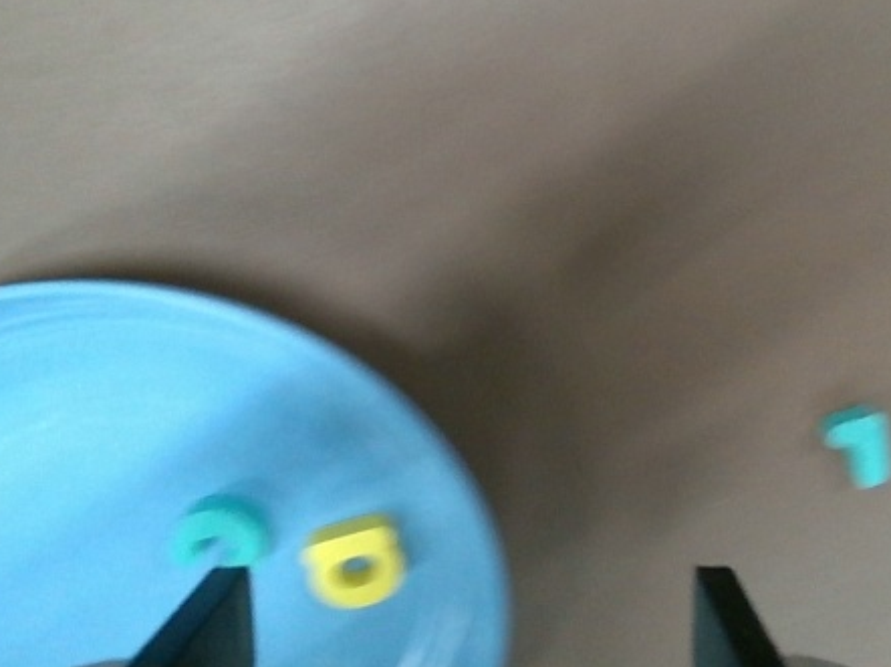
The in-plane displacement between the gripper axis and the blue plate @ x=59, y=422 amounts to 113 mm to the left and 24 mm up.
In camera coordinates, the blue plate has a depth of 205 mm.
